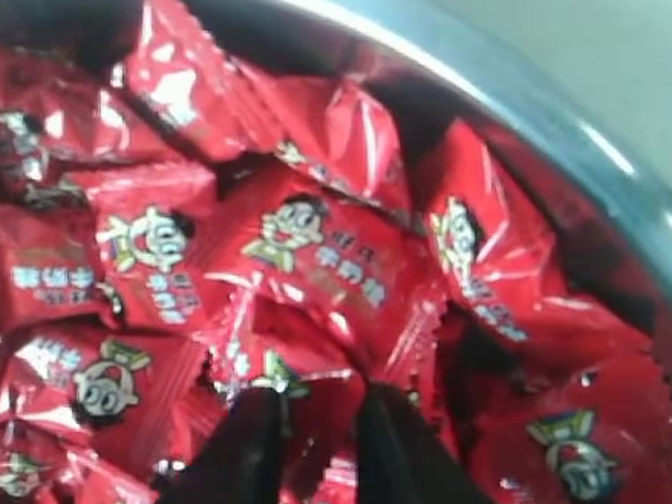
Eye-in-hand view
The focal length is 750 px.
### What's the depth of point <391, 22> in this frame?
102 mm.

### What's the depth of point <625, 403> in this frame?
118 mm.

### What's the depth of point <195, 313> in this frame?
147 mm.

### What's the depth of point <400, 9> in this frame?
102 mm.

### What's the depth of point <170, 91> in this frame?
125 mm.

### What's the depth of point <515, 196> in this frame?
116 mm.

